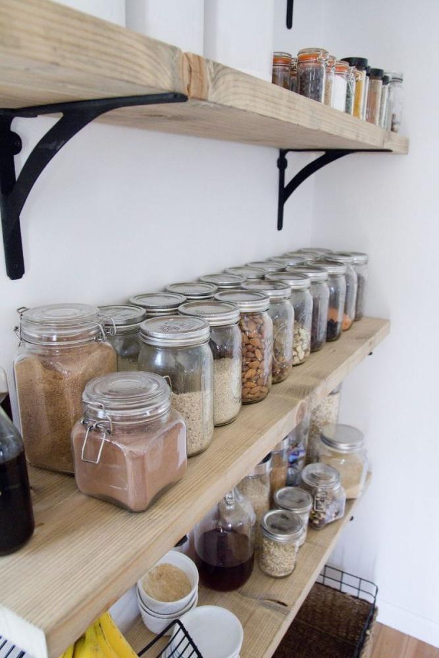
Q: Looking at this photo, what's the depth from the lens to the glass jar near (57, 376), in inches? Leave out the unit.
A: 35.3
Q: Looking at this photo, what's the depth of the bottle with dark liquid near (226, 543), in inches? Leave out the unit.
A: 50.7
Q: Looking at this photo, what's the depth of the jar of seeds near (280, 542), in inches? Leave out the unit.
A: 51.4
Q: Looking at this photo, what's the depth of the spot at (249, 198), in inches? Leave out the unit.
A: 57.9
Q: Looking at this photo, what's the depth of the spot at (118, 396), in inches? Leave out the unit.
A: 32.9
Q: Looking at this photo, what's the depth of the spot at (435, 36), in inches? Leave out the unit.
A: 61.8
